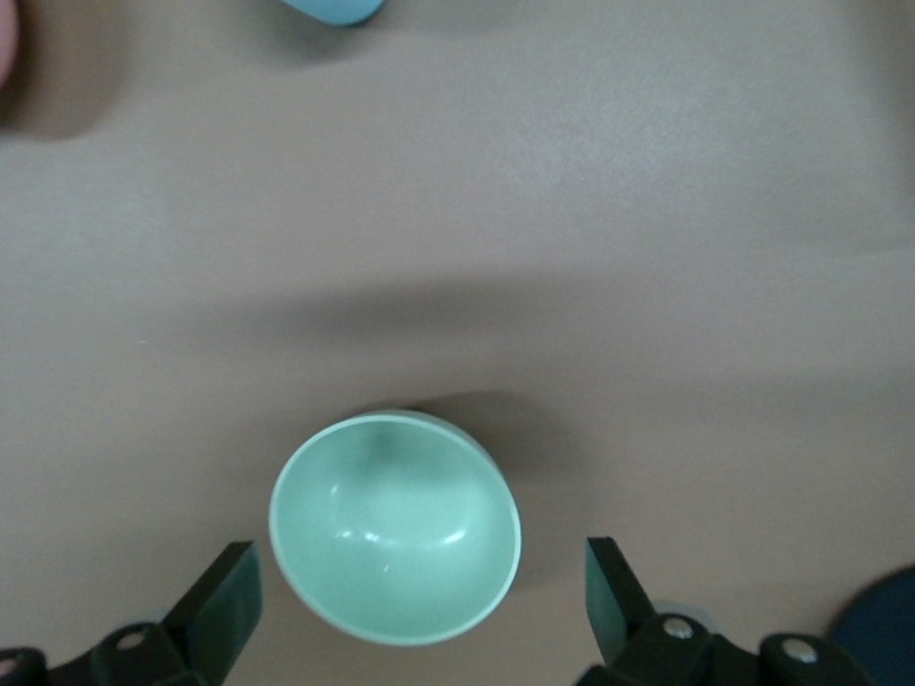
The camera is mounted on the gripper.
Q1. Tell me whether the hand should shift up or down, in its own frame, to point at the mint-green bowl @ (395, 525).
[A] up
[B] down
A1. [B]

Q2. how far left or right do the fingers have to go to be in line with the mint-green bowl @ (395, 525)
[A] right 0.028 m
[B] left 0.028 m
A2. [B]

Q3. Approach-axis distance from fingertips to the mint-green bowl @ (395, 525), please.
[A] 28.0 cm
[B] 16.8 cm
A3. [B]

